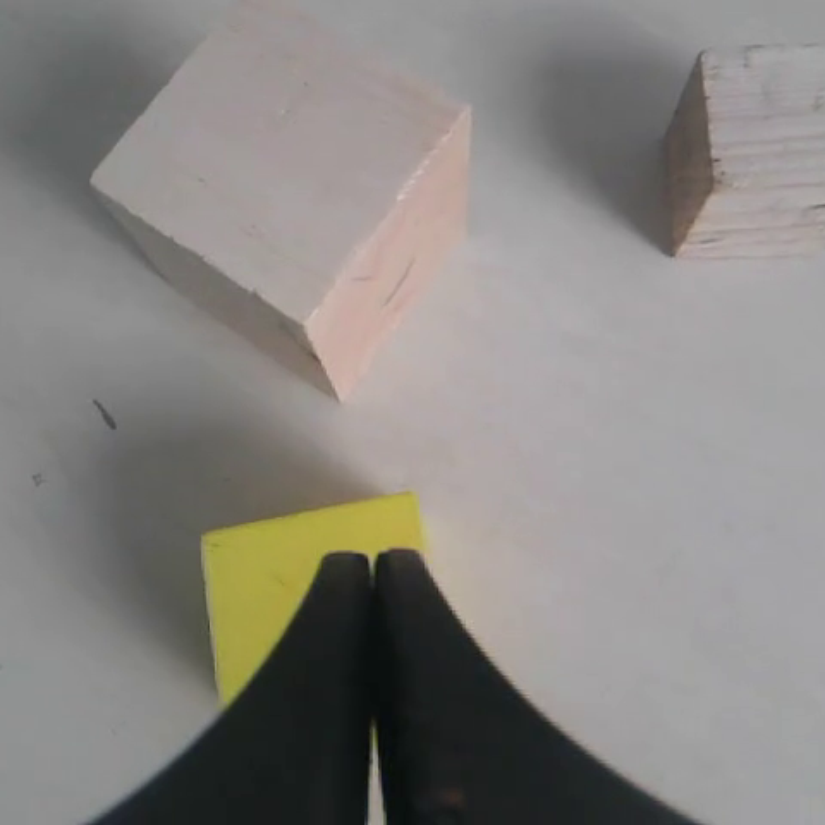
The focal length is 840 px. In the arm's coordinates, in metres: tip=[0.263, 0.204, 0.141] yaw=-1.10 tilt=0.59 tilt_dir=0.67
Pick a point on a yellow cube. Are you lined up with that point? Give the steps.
Yellow cube: at (263, 562)
Where the gripper would land: (420, 588)
Error right in the picture ≈ -0.039 m
Error up in the picture ≈ 0.007 m
Picture right, in the arm's axes = (cos(yaw), sin(yaw)) = (cos(-1.10), sin(-1.10)) = (0.454, -0.891)
Picture up, in the arm's axes = (-sin(yaw), cos(yaw)) = (0.891, 0.454)
Move = error right × picture right + error up × picture up = -0.039 × (0.454, -0.891) + 0.007 × (0.891, 0.454) = (-0.011, 0.038) m
New position = tip + move = (0.263, 0.204) + (-0.011, 0.038) = (0.252, 0.242) m
Length of the move = √((-0.011)² + 0.038²) = 0.040 m
Lined up (within 0.02 m)? 0.040 ≥ 0.02, so no
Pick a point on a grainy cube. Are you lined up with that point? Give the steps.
Grainy cube: at (289, 181)
Where the gripper would land: (420, 588)
Error right in the picture ≈ -0.033 m
Error up in the picture ≈ 0.111 m
Picture right, in the arm's axes = (cos(yaw), sin(yaw)) = (cos(-1.10), sin(-1.10)) = (0.454, -0.891)
Picture up, in the arm's axes = (-sin(yaw), cos(yaw)) = (0.891, 0.454)
Move = error right × picture right + error up × picture up = -0.033 × (0.454, -0.891) + 0.111 × (0.891, 0.454) = (0.084, 0.080) m
New position = tip + move = (0.263, 0.204) + (0.084, 0.080) = (0.347, 0.284) m
Length of the move = √(0.084² + 0.080²) = 0.116 m
Lined up (within 0.02 m)? 0.116 ≥ 0.02, so no
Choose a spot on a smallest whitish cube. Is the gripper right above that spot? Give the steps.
Smallest whitish cube: at (774, 138)
Where the gripper would land: (420, 588)
Error right in the picture ≈ 0.108 m
Error up in the picture ≈ 0.136 m
Picture right, in the arm's axes = (cos(yaw), sin(yaw)) = (cos(-1.10), sin(-1.10)) = (0.454, -0.891)
Picture up, in the arm's axes = (-sin(yaw), cos(yaw)) = (0.891, 0.454)
Move = error right × picture right + error up × picture up = 0.108 × (0.454, -0.891) + 0.136 × (0.891, 0.454) = (0.170, -0.034) m
New position = tip + move = (0.263, 0.204) + (0.170, -0.034) = (0.433, 0.170) m
Length of the move = √(0.170² + (-0.034)²) = 0.173 m
Lined up (within 0.02 m)? 0.173 ≥ 0.02, so no
